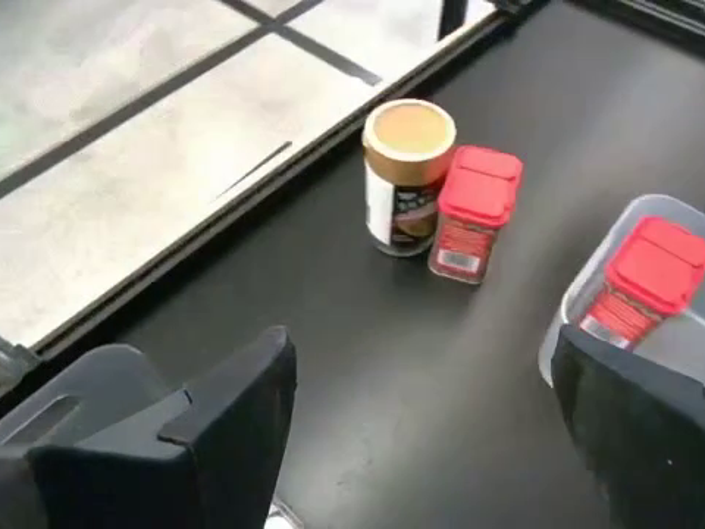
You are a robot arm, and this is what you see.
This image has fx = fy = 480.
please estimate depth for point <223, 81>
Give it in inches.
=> approximately 73.4 in
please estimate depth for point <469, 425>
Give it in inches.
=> approximately 12.8 in
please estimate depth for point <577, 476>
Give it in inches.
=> approximately 11.8 in
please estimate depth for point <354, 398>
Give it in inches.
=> approximately 13.4 in
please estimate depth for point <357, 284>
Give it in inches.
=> approximately 15.7 in
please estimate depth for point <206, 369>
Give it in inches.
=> approximately 14.2 in
